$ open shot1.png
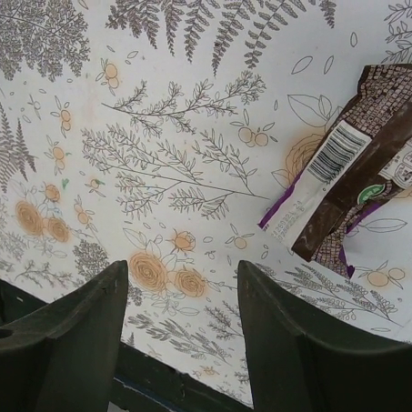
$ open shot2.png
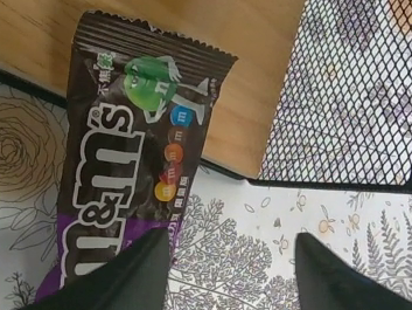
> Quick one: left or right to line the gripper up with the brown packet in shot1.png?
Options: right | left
right
